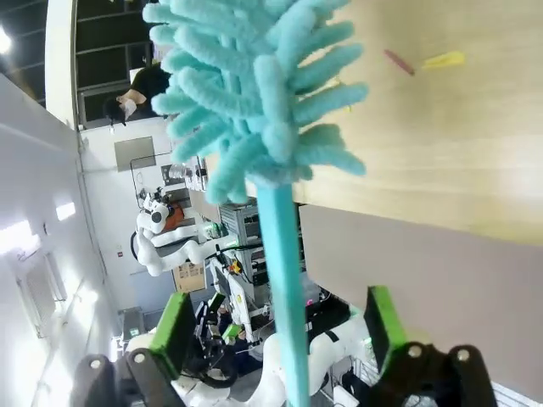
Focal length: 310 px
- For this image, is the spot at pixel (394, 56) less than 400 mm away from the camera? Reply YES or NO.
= YES.
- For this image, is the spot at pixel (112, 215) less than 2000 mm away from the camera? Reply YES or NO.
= NO.
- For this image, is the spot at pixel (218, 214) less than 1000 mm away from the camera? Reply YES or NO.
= NO.
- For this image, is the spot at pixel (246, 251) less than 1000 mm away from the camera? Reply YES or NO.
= NO.
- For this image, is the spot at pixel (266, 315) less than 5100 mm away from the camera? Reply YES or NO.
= YES.
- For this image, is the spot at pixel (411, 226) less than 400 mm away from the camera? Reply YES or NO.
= NO.
